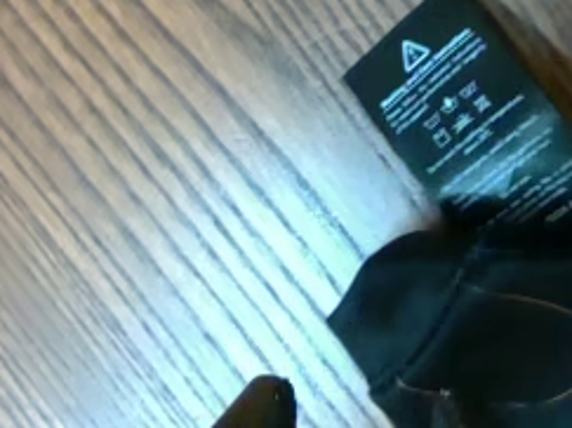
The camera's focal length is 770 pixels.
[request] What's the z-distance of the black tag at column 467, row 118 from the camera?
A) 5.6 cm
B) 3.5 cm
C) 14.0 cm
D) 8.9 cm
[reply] C)
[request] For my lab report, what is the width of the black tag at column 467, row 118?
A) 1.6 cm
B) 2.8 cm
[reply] B)
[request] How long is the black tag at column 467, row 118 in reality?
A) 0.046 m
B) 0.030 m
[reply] A)
